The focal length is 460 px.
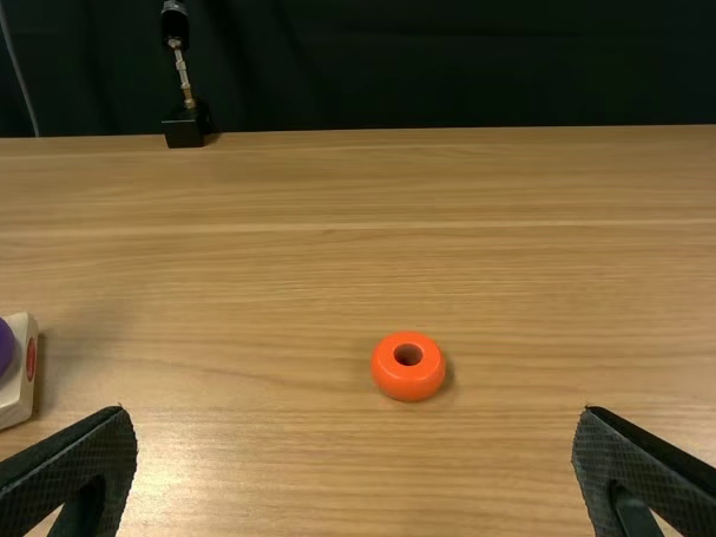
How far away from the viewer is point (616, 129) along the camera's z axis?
1.900 feet

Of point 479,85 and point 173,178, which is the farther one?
point 479,85

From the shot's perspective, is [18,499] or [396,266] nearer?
[18,499]

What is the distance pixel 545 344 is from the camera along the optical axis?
0.301m

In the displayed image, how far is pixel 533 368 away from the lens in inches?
11.21

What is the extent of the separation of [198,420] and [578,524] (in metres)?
0.202

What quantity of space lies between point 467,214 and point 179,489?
0.321 meters

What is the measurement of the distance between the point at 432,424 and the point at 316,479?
70 millimetres

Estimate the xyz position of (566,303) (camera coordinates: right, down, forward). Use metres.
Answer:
(0.150, 0.025, 0.330)

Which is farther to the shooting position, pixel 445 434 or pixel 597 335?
pixel 597 335

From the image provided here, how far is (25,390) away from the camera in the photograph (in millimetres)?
261

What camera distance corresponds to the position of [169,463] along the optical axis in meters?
0.241

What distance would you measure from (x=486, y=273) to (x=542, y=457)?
15.4cm

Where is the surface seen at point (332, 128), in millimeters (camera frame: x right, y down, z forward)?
(-41, -221, 719)

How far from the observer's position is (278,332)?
0.314m

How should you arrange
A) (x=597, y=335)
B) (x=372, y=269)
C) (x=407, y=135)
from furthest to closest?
(x=407, y=135) > (x=372, y=269) > (x=597, y=335)

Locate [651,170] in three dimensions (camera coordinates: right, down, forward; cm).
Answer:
(31.4, -10.5, 48.8)

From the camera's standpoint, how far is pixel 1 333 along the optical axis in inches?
10.52

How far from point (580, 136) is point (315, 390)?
1.575 ft

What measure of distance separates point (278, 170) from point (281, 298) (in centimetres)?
21.7

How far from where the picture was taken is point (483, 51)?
63.2 centimetres

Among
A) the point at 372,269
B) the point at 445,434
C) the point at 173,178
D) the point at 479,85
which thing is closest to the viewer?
the point at 445,434

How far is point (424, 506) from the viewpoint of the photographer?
0.220m
